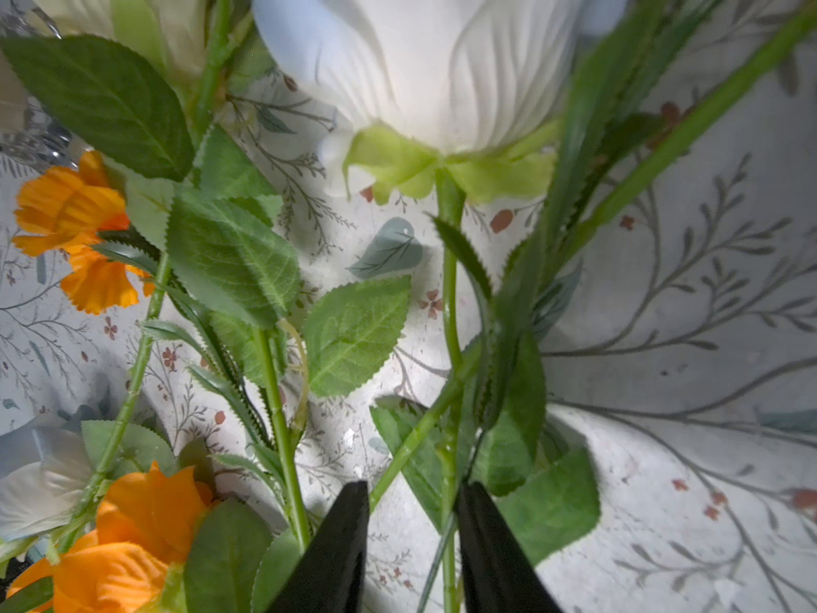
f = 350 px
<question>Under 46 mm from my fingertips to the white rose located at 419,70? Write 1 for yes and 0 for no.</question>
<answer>0</answer>
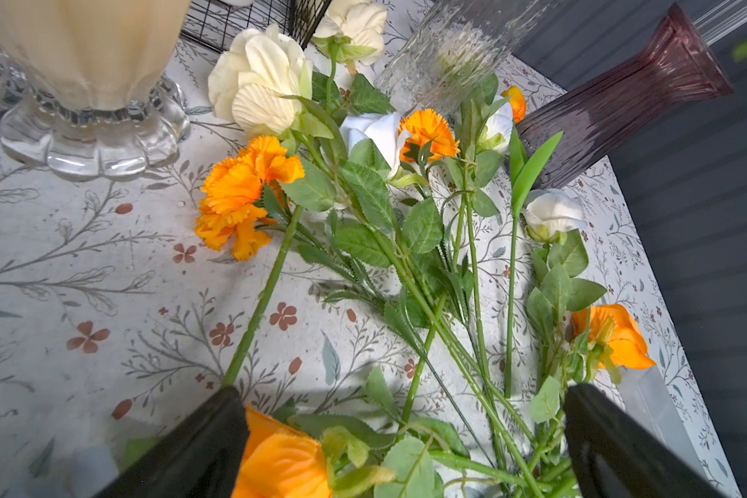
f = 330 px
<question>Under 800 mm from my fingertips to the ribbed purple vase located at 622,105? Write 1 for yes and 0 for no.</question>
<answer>1</answer>
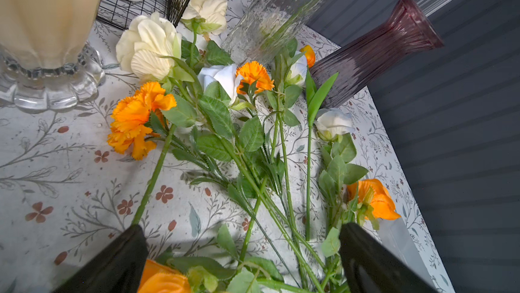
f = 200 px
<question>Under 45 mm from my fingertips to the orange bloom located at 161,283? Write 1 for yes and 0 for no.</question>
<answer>0</answer>
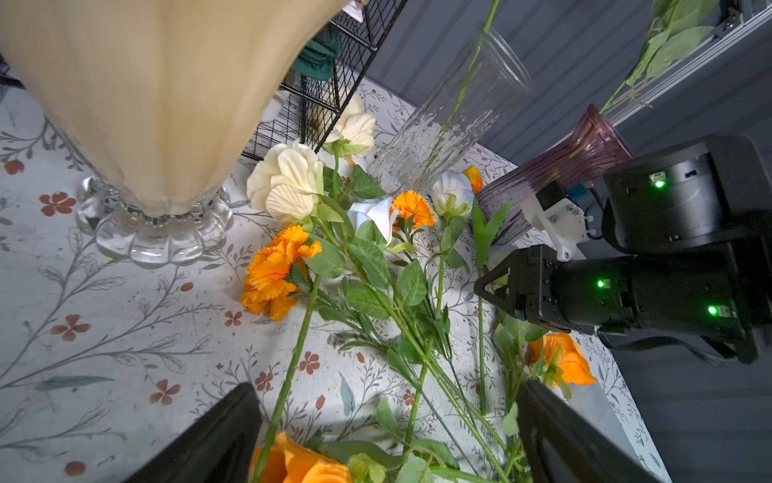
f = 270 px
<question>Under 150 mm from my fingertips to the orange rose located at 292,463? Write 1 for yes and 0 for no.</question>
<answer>1</answer>
